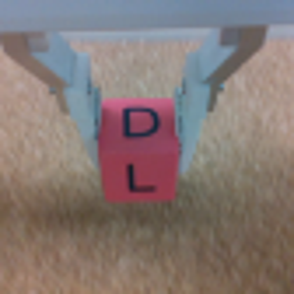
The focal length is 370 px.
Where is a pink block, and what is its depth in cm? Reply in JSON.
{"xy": [138, 152], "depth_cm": 16.5}
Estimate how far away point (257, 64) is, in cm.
28.5
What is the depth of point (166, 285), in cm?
16.9
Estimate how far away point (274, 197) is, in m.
0.202
